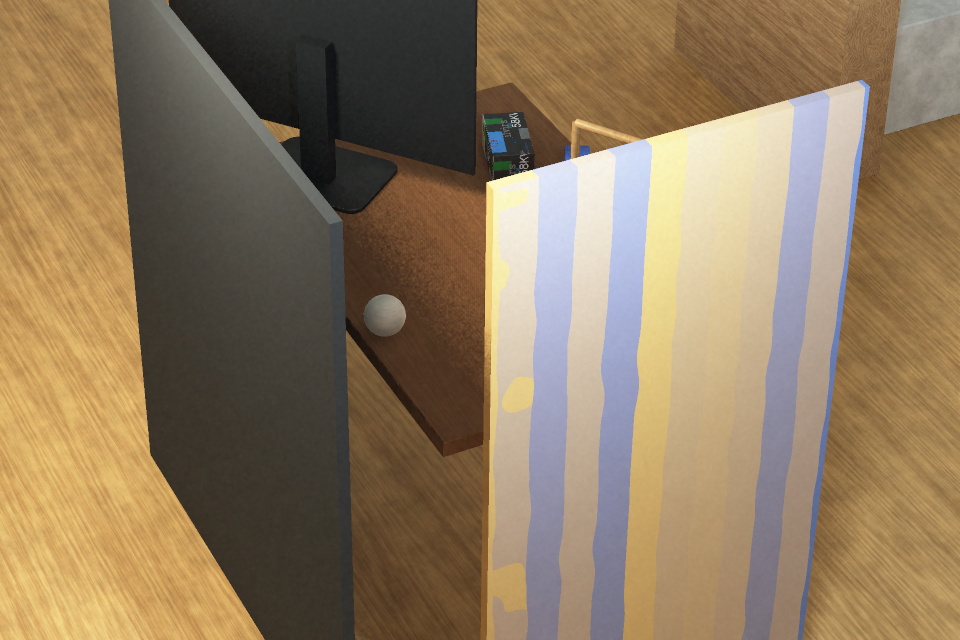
**Depth of the monitor near (351, 81) from the viewer?
Options: 1.45 meters | 2.05 meters | 4.12 meters | 2.91 meters**
4.12 meters

**Say the depth of the ball near (384, 315).
Options: 2.34 meters | 3.86 meters**
3.86 meters

**what is distance between the ball near (384, 315) and the box near (507, 144)
Options: 0.52 meters | 0.22 meters | 0.80 meters | 0.34 meters**
0.52 meters

